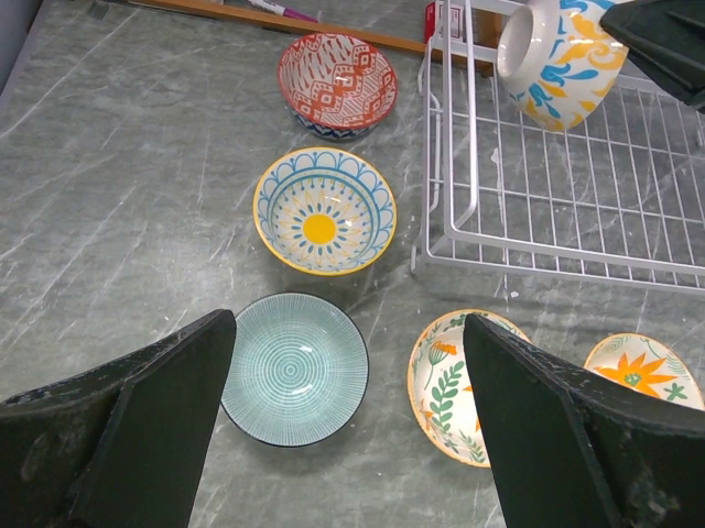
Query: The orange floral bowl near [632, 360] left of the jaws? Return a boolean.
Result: false
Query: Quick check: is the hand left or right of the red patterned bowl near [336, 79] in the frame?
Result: right
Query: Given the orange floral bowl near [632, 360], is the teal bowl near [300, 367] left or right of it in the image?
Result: left
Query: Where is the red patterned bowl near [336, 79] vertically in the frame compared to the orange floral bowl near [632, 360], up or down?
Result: up
